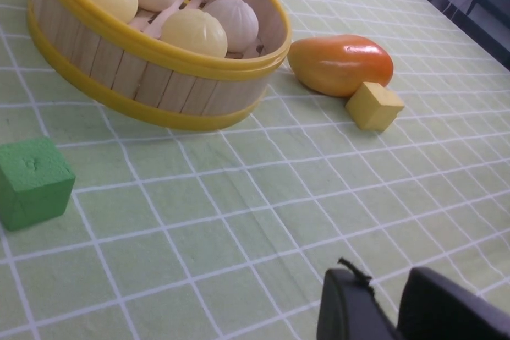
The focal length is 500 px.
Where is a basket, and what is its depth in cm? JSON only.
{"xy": [176, 88], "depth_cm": 37.2}
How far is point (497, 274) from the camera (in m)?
0.454
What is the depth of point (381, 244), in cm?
41.8
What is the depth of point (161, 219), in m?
0.338
